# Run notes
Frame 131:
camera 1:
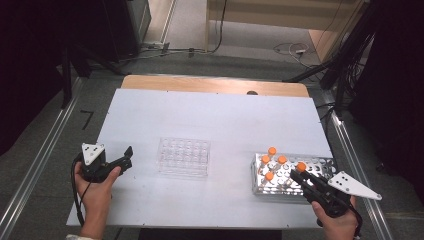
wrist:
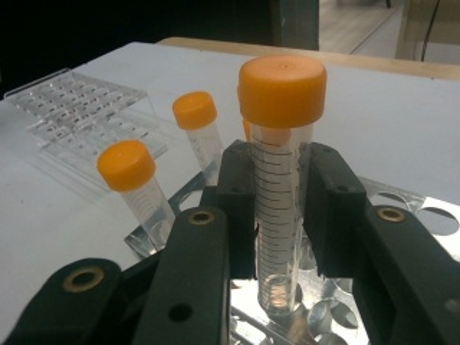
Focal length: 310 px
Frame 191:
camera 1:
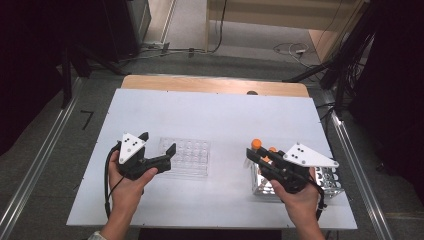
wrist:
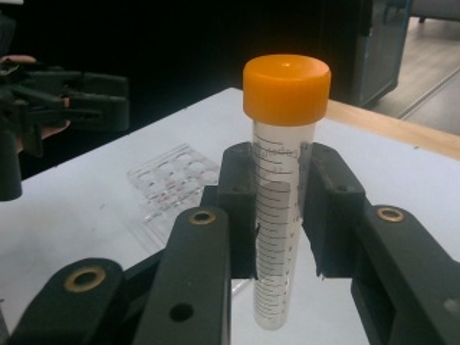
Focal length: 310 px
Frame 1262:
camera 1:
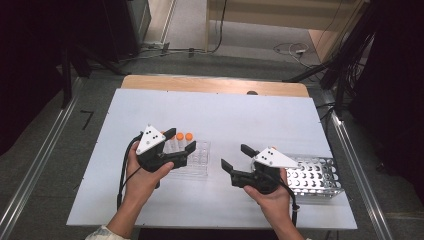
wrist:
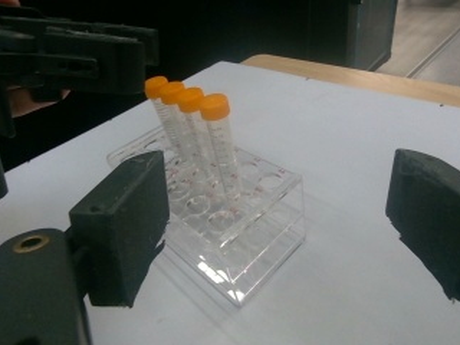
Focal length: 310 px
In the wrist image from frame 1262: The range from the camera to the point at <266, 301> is 0.227 metres.
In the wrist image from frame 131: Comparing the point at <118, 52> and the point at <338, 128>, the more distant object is the point at <118, 52>.
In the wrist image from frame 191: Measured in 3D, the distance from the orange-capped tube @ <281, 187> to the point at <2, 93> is 0.225 metres.
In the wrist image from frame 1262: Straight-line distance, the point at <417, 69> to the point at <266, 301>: 2.216 metres.
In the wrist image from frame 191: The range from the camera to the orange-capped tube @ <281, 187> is 0.079 metres.
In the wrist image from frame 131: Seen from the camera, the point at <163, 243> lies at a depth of 0.162 metres.
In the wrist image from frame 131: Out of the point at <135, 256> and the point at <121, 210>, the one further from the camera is the point at <121, 210>.
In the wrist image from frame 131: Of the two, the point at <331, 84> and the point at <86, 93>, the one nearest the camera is the point at <86, 93>.
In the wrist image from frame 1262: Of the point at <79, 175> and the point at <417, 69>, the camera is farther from the point at <417, 69>.
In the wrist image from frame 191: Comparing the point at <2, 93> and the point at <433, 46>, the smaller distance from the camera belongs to the point at <2, 93>.
